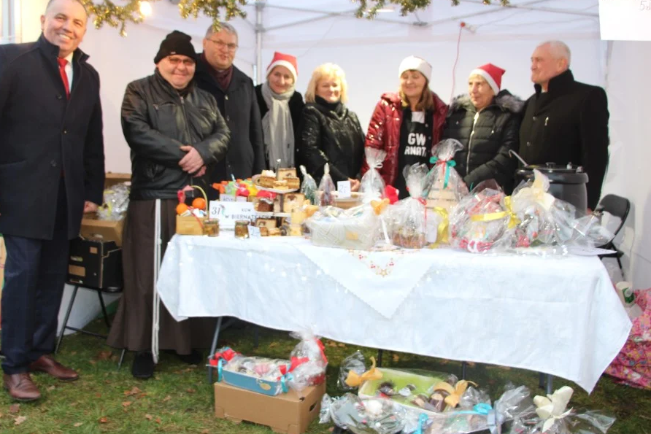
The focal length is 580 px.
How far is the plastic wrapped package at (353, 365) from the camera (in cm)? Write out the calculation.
Edge pixels: (362, 353), (338, 387)
True span: about 19.2 cm
Apparent span = sqrt((362 - 338)^2 + (387 - 353)^2) = 42 px
Distance from the camera = focal length * true span / apparent span = 580 * 19.2 / 42 = 265.1 cm
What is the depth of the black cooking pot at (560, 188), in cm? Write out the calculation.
Edge pixels: (517, 170), (587, 205)
True span: about 35.3 cm
Apparent span = sqrt((587 - 517)^2 + (205 - 170)^2) = 78 px
Distance from the camera = focal length * true span / apparent span = 580 * 35.3 / 78 = 262.5 cm
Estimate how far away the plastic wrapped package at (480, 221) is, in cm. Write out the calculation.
Edge pixels: (483, 182), (483, 251)
True span: about 29.1 cm
Apparent span = 251 - 182 = 69 px
Distance from the camera = focal length * true span / apparent span = 580 * 29.1 / 69 = 244.6 cm
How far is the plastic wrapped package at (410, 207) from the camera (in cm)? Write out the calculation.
Edge pixels: (408, 165), (405, 248)
True span: about 35.6 cm
Apparent span = sqrt((408 - 405)^2 + (248 - 165)^2) = 83 px
Distance from the camera = focal length * true span / apparent span = 580 * 35.6 / 83 = 248.8 cm
